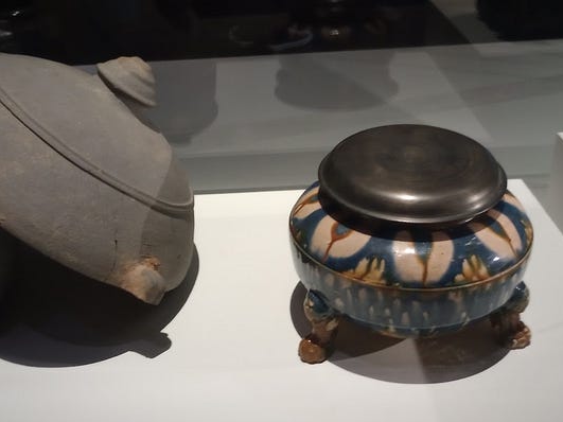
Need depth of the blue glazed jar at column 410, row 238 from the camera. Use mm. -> 755
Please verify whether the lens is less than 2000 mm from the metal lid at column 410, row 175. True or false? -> true
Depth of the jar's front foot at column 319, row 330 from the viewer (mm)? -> 827
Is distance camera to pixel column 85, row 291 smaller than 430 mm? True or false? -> false
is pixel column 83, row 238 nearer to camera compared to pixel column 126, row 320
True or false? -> true
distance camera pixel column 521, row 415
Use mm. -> 791
